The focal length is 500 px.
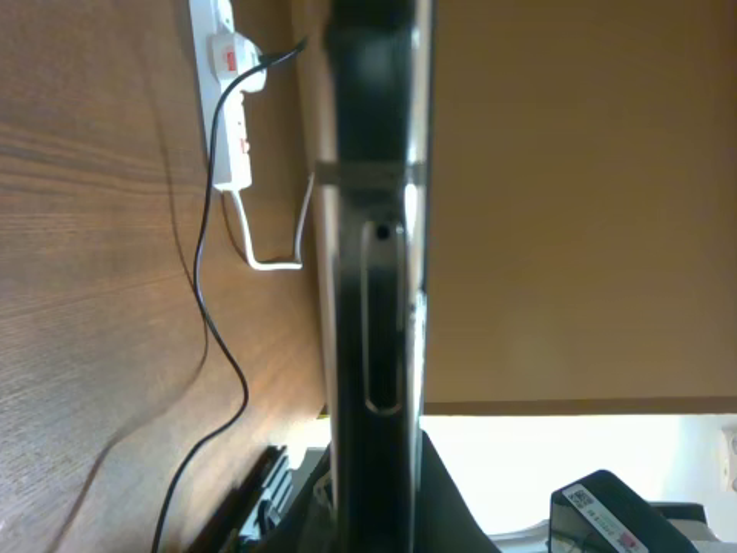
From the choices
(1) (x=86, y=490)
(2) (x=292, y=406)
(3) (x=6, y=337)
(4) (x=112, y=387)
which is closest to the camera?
(3) (x=6, y=337)

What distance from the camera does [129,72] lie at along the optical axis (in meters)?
0.406

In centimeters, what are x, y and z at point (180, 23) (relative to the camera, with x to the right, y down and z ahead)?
(-18.5, -24.9, 49.6)

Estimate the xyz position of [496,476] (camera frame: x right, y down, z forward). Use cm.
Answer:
(57.0, 89.1, 218.2)

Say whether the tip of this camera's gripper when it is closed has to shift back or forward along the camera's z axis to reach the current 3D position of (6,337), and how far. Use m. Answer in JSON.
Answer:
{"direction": "forward", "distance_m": 0.180}

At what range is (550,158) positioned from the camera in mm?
863

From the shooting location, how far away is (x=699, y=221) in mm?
849

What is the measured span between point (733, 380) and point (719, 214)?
0.986 ft

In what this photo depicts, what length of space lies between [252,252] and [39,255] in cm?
32.9

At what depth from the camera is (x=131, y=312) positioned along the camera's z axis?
0.382 meters

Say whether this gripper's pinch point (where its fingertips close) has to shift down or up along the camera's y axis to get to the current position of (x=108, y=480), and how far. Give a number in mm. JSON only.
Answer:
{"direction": "down", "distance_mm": 104}

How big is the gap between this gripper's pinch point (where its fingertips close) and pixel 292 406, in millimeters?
674

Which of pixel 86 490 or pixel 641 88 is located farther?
pixel 641 88

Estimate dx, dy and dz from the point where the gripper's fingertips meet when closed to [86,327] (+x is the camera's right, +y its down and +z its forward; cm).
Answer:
(-18.9, 0.0, 24.0)

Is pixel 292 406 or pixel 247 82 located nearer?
pixel 247 82

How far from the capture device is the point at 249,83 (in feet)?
1.745

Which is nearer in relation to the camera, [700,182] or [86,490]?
[86,490]

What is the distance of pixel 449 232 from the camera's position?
2.947 ft

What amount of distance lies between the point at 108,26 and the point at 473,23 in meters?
0.657

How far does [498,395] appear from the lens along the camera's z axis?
92.3 cm

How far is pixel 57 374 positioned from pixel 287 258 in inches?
18.68

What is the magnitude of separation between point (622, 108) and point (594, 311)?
14.11 inches

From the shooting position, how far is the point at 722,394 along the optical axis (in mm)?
868

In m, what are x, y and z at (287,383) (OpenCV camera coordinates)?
(-0.116, 0.154, 0.726)

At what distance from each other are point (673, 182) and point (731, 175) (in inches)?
3.96

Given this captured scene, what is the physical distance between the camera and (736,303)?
0.853m

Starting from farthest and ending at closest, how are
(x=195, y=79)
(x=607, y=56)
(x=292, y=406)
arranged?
(x=607, y=56) → (x=292, y=406) → (x=195, y=79)
